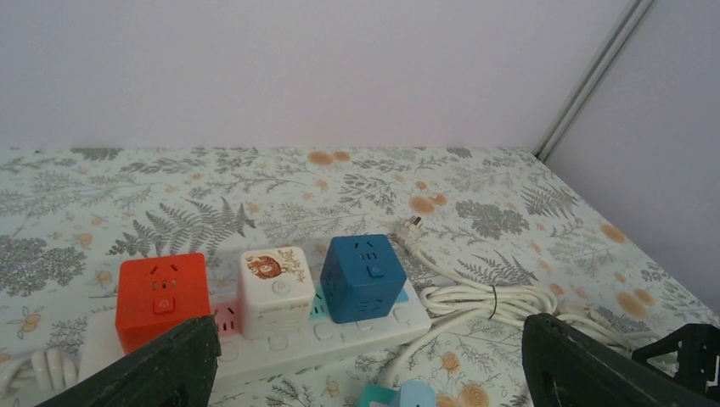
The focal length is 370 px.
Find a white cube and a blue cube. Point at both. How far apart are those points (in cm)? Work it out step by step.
White cube: pixel (276, 288), depth ≈ 29.2 cm
Blue cube: pixel (363, 277), depth ≈ 32.0 cm
Gap across the image ≈ 7.0 cm
Depth gap = 32.0 - 29.2 = 2.8 cm
Straight-line distance = √(gap across the image² + depth gap²) = √(7.0² + 2.8²) = 7.5 cm
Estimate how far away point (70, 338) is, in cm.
30.9
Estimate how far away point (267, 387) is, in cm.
31.8
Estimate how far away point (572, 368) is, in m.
0.072
